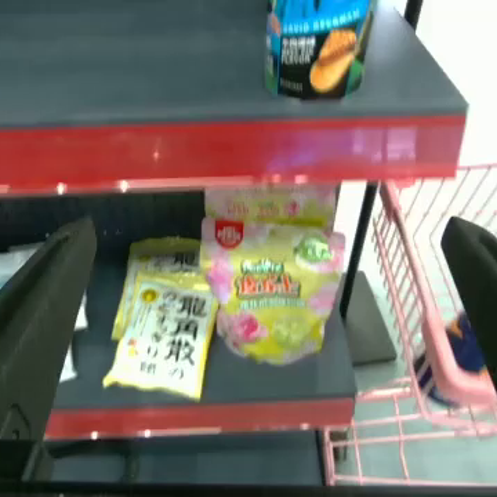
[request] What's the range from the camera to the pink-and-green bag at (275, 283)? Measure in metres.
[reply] Depth: 0.552 m.
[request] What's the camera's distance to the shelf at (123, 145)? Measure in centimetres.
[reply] Somewhere near 28.1 cm.
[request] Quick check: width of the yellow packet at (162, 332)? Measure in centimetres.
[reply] It measures about 11.8 cm.
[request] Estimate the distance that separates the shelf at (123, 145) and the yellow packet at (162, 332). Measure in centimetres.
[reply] ~40.1 cm
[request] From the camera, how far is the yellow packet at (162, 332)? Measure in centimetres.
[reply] About 63.7 cm from the camera.
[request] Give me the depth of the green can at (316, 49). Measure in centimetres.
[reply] Maybe 26.4 cm.
